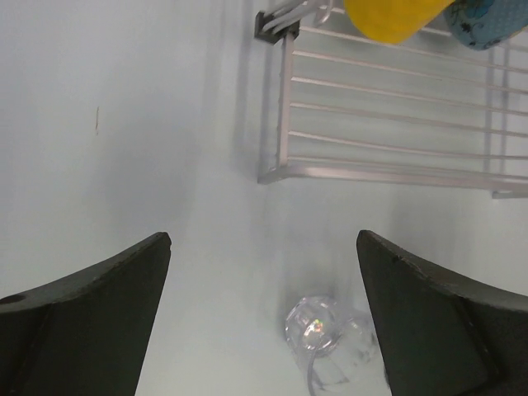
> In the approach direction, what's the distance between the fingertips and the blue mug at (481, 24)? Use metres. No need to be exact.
About 0.23 m.
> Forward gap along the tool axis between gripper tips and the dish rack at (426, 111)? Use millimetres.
About 233 mm.
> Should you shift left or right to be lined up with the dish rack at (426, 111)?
Right.
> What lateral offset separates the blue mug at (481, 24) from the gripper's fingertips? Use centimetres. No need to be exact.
20 cm right.
